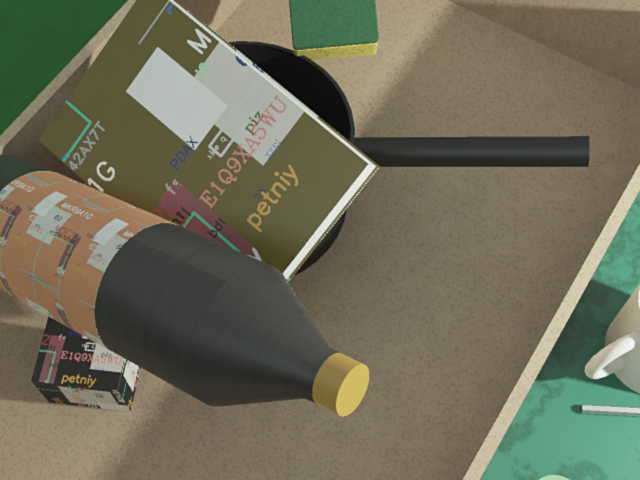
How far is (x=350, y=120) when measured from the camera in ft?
2.286

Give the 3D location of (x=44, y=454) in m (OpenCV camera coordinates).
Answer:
(-0.199, 0.155, 0.678)

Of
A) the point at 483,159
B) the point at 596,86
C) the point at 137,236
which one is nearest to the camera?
the point at 137,236

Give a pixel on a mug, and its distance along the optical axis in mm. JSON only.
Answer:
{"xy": [630, 342], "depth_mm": 641}

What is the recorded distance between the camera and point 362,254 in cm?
75.2

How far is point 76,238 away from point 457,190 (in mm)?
340

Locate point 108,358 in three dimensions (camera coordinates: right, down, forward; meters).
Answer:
(-0.148, 0.083, 0.658)

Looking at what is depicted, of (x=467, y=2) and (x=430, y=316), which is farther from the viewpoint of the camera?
(x=467, y=2)

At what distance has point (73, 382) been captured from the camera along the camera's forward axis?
650 millimetres

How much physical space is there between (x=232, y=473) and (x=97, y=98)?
0.279 metres

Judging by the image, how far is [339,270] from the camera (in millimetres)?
745

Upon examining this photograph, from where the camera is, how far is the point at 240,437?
683 mm

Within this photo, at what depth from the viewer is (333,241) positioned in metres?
0.754

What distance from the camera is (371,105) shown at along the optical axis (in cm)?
81.9

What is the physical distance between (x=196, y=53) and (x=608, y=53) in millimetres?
387

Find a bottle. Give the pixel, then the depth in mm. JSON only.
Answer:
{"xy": [164, 296], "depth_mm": 522}

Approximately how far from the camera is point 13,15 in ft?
3.878

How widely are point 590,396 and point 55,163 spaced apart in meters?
0.445

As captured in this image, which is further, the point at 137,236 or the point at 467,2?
the point at 467,2
